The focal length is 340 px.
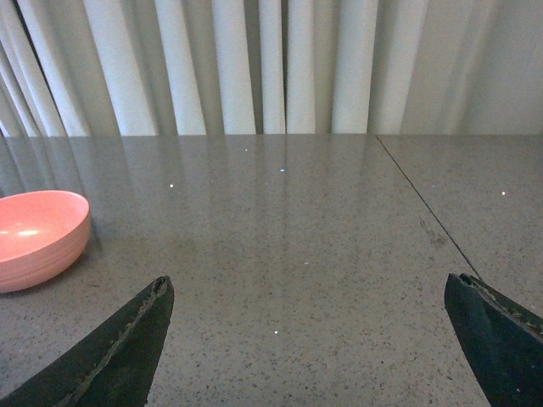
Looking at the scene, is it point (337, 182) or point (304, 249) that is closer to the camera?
point (304, 249)

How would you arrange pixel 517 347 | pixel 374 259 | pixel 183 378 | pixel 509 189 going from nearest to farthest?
pixel 517 347, pixel 183 378, pixel 374 259, pixel 509 189

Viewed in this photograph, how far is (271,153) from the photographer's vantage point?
62.1cm

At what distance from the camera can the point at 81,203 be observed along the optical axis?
1.188 feet

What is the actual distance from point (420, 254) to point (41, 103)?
76.3cm

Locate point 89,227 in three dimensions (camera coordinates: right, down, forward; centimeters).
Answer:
(-18.7, 2.1, 34.5)

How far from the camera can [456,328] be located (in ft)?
0.31

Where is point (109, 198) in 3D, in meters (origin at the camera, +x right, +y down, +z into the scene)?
(-0.233, -0.013, 0.482)

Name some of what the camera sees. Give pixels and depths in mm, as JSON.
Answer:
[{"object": "bowl", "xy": [37, 237], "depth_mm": 381}]

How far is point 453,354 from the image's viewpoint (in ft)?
0.83

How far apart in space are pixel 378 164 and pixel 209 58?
38.9 centimetres

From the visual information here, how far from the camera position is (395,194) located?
1.575 feet

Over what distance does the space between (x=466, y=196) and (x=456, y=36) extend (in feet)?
1.20

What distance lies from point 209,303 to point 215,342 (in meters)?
0.04

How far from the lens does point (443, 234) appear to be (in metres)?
0.39

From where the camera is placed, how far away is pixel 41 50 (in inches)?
25.03

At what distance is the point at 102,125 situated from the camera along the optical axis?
74.2 cm

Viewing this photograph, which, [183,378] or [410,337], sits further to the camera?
[410,337]
